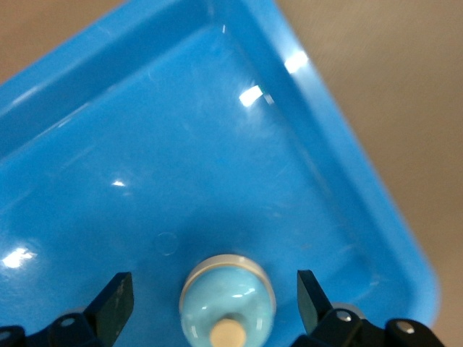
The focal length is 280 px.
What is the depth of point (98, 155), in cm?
19.3
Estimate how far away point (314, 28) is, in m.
0.19
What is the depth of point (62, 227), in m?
0.20
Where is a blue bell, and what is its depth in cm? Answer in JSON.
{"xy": [228, 307], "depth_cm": 16.9}
